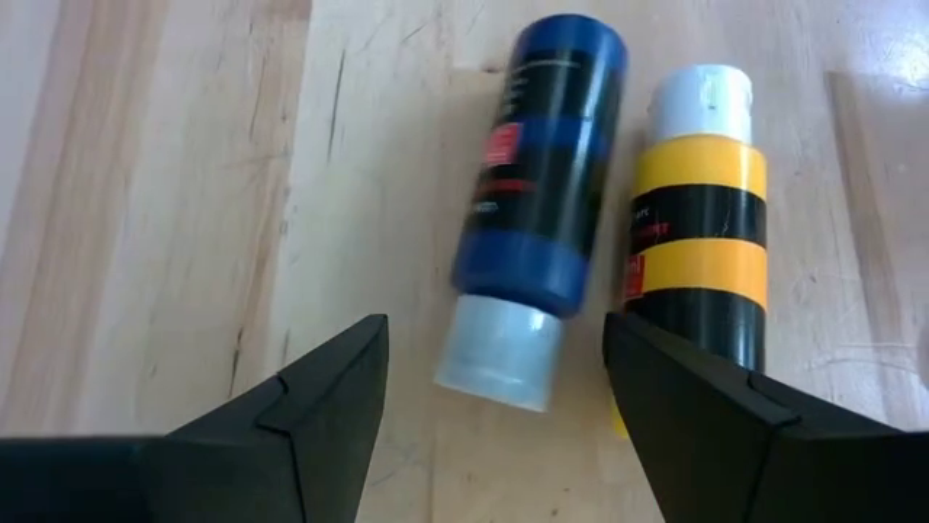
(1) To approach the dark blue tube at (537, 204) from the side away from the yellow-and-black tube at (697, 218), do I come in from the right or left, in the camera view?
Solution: left
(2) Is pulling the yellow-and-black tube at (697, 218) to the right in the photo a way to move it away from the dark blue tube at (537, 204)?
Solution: yes
